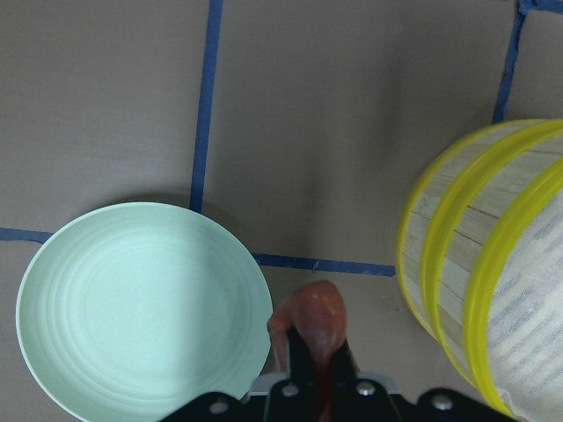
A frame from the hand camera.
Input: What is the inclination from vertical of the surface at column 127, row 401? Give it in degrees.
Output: approx. 61 degrees
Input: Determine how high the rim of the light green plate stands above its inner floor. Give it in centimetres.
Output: approx. 2.1 cm
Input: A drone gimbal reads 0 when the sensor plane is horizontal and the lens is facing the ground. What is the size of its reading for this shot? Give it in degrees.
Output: approx. 11 degrees
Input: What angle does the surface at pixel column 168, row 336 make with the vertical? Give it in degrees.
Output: approx. 89 degrees
